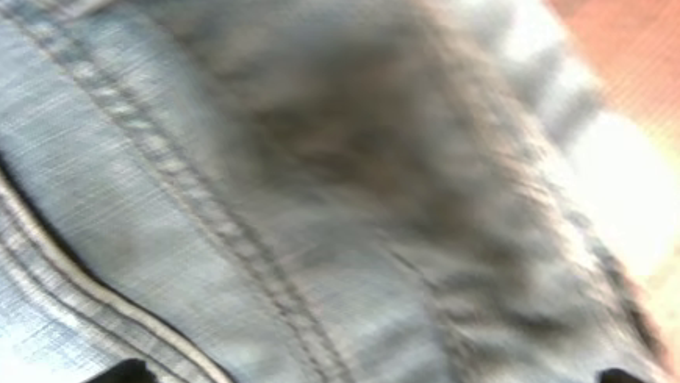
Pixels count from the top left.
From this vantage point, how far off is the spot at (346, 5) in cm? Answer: ~14.3 centimetres
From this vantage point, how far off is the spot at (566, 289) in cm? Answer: ~17.4 centimetres
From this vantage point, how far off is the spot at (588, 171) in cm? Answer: ~15.8 centimetres
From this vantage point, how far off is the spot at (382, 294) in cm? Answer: ~17.7 centimetres
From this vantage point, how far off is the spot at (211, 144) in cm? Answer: ~15.9 centimetres
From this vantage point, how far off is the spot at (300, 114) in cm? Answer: ~15.5 centimetres
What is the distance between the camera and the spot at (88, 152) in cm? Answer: ~16.1 centimetres
